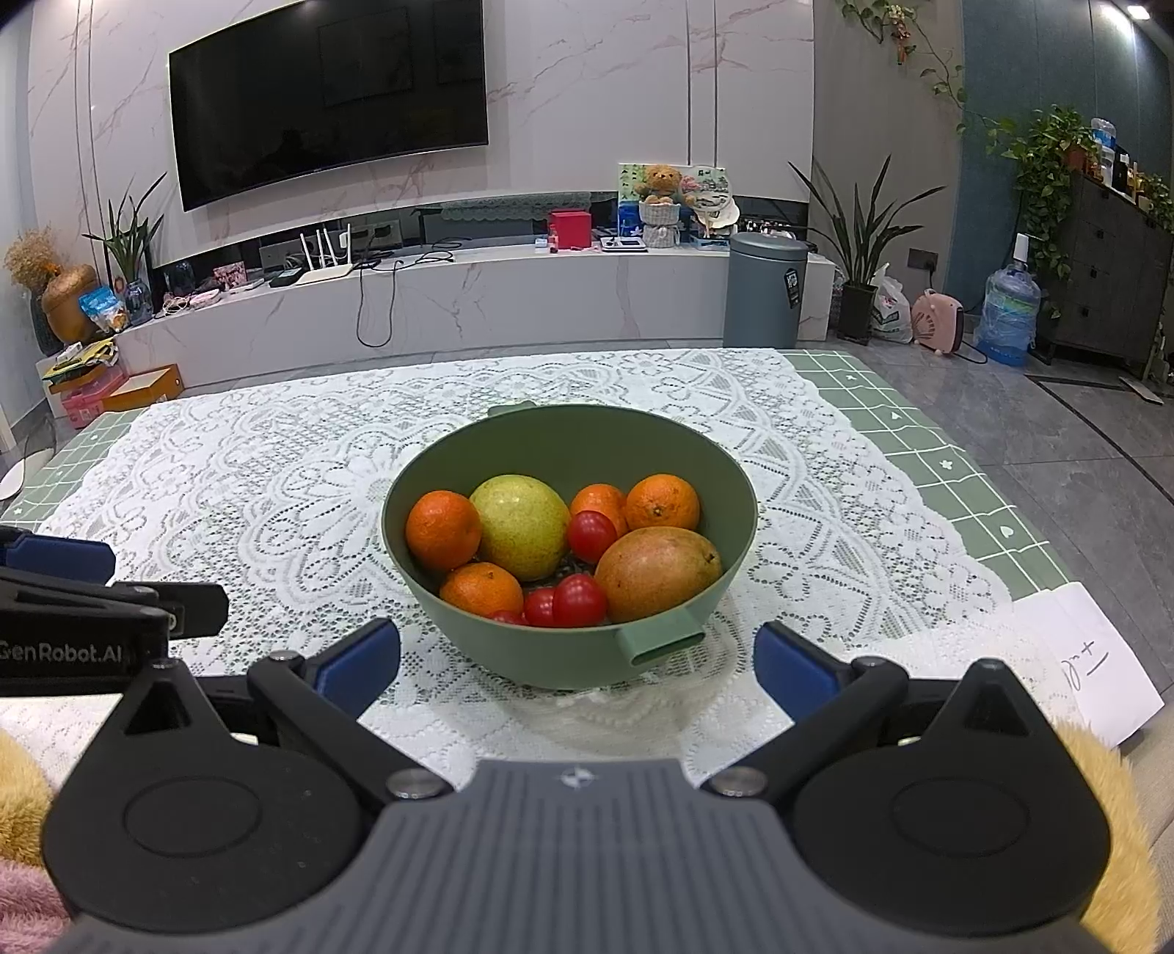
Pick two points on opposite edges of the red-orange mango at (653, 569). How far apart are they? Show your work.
Physical span ≈ 6.3 cm
Edges: (602, 589), (714, 546)
Span in pixels = sqrt((714 - 602)^2 + (589 - 546)^2) = 120 px
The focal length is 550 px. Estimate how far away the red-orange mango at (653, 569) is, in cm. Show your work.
Depth = focal length * physical span / span in pixels = 550 * 6.3 / 120 = 28.9 cm
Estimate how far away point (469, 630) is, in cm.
22.8
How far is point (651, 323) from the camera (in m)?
1.802
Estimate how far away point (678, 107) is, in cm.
157.3
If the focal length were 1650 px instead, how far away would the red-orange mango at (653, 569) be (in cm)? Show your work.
Depth = focal length * physical span / span in pixels = 1650 * 6.3 / 120 = 86.6 cm
